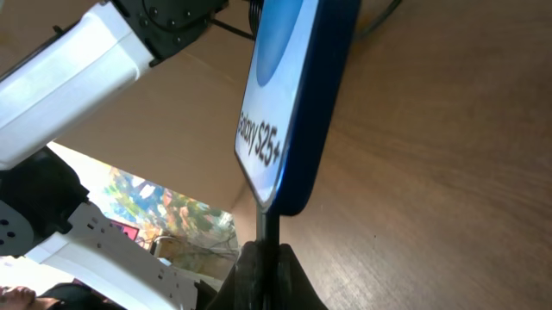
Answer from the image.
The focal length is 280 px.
Operator: Quick one: the spot at pixel column 213, row 218 or the spot at pixel column 462, row 294, which is farther out from the camera?
A) the spot at pixel column 462, row 294 B) the spot at pixel column 213, row 218
Robot: B) the spot at pixel column 213, row 218
Operator: Report the depth value at the spot at pixel column 475, row 259.
A) 2 inches B) 10 inches C) 4 inches
Robot: B) 10 inches
Operator: Quick check: how far is the spot at pixel column 97, row 254 from the spot at pixel column 213, row 218?
A) 36 inches B) 89 inches C) 23 inches D) 56 inches
Robot: B) 89 inches
